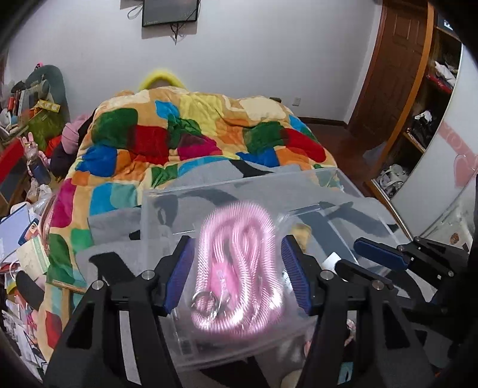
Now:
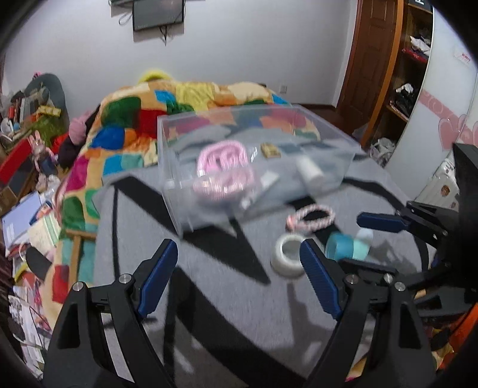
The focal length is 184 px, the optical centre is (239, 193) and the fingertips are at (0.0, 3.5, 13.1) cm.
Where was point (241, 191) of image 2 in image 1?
[263, 332]
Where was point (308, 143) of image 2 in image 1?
[337, 212]
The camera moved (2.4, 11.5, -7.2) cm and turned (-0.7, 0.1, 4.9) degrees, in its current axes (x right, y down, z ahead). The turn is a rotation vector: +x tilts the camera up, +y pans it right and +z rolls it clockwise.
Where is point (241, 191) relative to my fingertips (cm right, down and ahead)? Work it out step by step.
Match in image 1: (263, 332)
Lens distortion: too large to triangulate
Depth by eye ~ 18.2 cm
Right of the camera = (x - centre x) * depth / focal length = (241 - 239) * 18.2 / 184 = 0.2 cm
Down from the camera = (y - centre y) * depth / focal length = (191 - 193) * 18.2 / 184 = -0.2 cm
From the fingertips = (right, down, depth) - fingertips = (0.2, -0.2, 18.2) - (0.0, 3.5, 13.1) = (0.2, -3.7, 5.1) cm
Would the fingertips close on that exact spot? no
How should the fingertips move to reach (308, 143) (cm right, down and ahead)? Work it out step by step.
Match in image 1: (337, 212)
Lens distortion: too large to triangulate
Depth by eye ~ 31.7 cm
Right of the camera ~ 13.0 cm
Down from the camera ~ -9.3 cm
From the fingertips = (right, down, depth) - fingertips = (13.0, -9.3, 31.7) - (0.0, 3.5, 13.1) = (13.0, -12.8, 18.6) cm
Would the fingertips close on that exact spot? no
